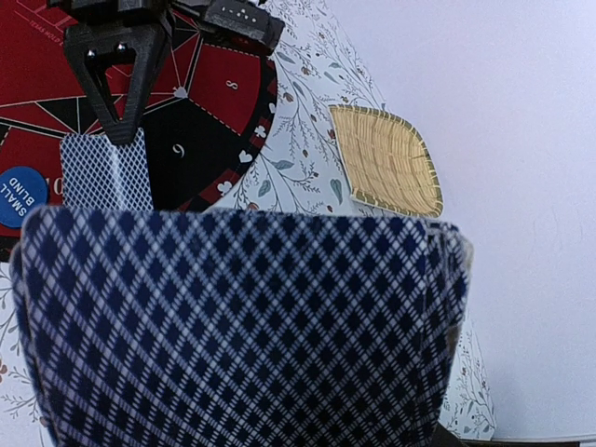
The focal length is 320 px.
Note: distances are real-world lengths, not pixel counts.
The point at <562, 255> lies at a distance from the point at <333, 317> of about four hundred eighty-seven millimetres.
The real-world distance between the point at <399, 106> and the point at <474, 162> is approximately one hundred sixty-two millimetres.
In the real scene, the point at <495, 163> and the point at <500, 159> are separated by ten millimetres, point to point.
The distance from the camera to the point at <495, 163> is four hundred nine millimetres.
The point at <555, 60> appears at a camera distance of three hundred millimetres.
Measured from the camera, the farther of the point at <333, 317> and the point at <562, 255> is the point at <562, 255>.
